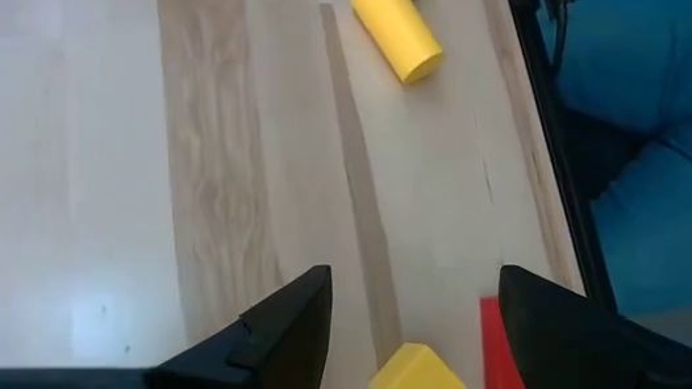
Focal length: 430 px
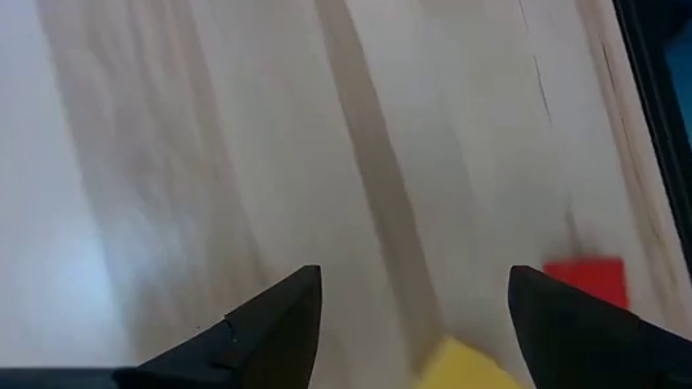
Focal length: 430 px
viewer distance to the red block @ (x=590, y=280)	16.5 cm
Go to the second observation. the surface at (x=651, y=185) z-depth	18.8 cm
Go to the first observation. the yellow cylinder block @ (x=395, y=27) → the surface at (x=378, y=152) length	7.0 cm
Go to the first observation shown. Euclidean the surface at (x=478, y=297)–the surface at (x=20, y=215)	22.7 cm
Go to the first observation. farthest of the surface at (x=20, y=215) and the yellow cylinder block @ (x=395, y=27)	the yellow cylinder block @ (x=395, y=27)
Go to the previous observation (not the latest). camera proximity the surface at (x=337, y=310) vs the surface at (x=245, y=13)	the surface at (x=337, y=310)
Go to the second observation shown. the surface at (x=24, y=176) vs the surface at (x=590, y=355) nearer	the surface at (x=590, y=355)
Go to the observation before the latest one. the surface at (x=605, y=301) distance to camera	25.5 cm
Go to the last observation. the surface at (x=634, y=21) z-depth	19.5 cm
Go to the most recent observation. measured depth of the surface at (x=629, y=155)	18.7 cm
